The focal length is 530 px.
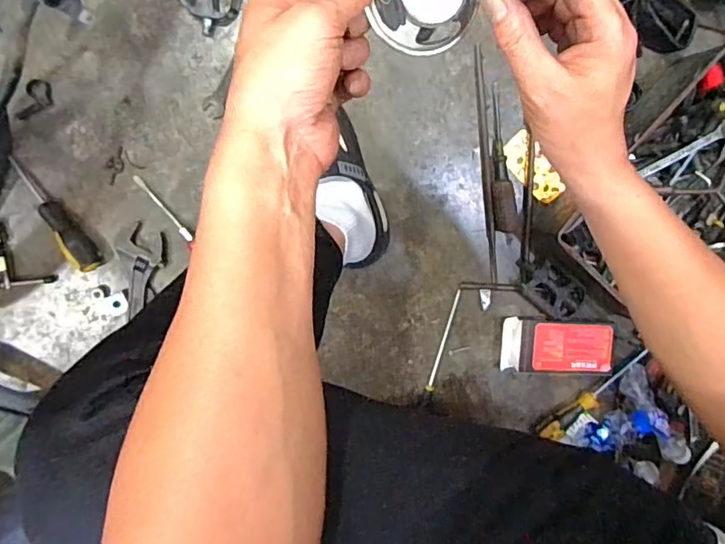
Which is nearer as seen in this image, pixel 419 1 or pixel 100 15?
pixel 419 1

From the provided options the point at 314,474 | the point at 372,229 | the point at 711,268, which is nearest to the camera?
the point at 314,474

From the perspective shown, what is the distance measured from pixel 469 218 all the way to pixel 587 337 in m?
0.252

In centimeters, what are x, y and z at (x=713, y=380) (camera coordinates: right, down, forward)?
(23.4, 7.2, 33.8)

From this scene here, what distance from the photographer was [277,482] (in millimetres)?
257

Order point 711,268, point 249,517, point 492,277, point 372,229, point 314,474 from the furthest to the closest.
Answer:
point 492,277, point 372,229, point 711,268, point 314,474, point 249,517

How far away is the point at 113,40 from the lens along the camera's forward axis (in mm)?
724

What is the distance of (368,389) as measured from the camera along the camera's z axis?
2.689 feet

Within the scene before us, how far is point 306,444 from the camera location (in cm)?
27.3

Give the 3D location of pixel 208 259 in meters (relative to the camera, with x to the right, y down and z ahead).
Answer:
(-0.073, -0.007, 0.271)

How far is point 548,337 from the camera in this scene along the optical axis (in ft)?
2.571

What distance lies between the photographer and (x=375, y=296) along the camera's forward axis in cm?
79.5

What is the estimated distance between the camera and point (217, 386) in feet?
0.841

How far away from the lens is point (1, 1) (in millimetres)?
579

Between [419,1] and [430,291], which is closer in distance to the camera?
[419,1]

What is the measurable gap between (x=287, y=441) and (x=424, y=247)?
546 millimetres

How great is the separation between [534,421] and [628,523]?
466 mm

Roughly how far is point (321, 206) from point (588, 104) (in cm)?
39.3

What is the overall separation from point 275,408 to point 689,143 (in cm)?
69.0

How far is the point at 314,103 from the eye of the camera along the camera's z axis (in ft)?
0.920

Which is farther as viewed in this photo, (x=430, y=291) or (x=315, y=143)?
(x=430, y=291)

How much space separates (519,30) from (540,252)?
0.533 meters

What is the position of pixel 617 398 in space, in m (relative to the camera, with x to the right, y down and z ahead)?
(0.396, 0.195, 0.805)
